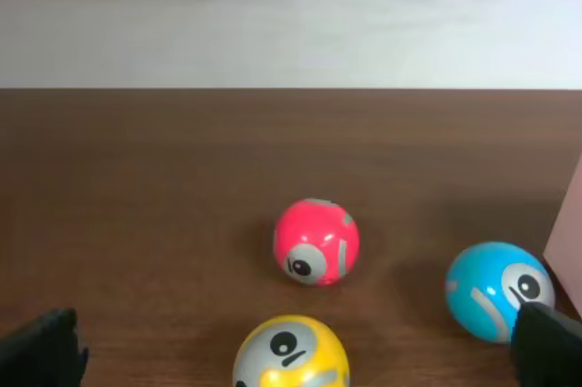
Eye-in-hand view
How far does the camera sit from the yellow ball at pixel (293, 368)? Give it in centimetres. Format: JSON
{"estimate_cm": 20.2}
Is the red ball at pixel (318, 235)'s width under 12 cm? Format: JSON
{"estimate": true}
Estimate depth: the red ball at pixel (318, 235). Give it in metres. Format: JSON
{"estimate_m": 0.290}
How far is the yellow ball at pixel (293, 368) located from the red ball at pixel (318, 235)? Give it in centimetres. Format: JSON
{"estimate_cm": 10.0}
